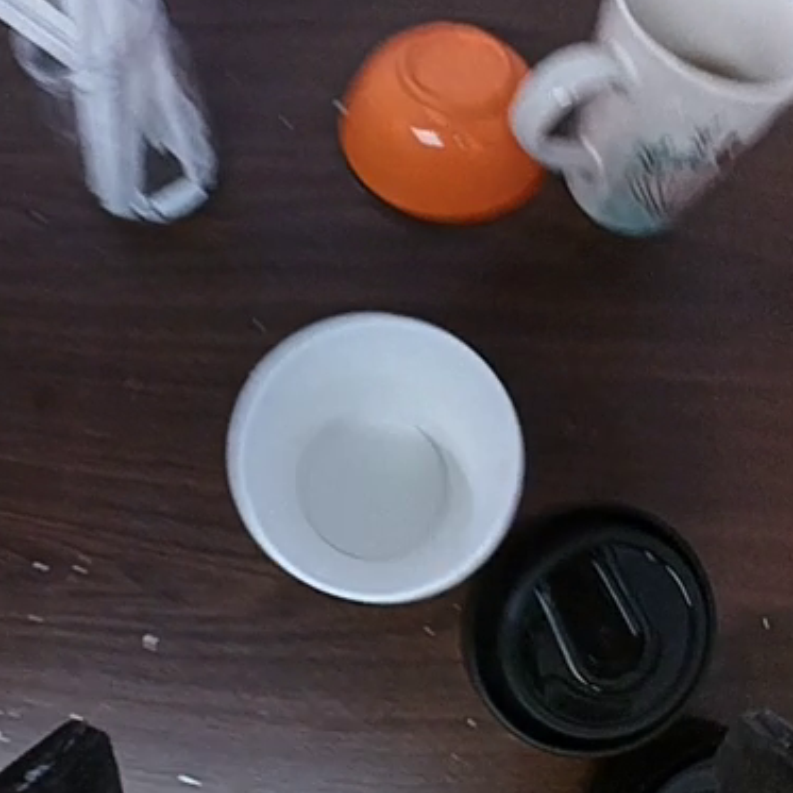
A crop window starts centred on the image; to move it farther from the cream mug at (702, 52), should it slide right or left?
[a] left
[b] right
[a] left

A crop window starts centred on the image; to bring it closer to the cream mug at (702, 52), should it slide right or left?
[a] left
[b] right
[b] right

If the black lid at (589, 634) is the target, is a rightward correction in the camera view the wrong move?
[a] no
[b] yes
[a] no

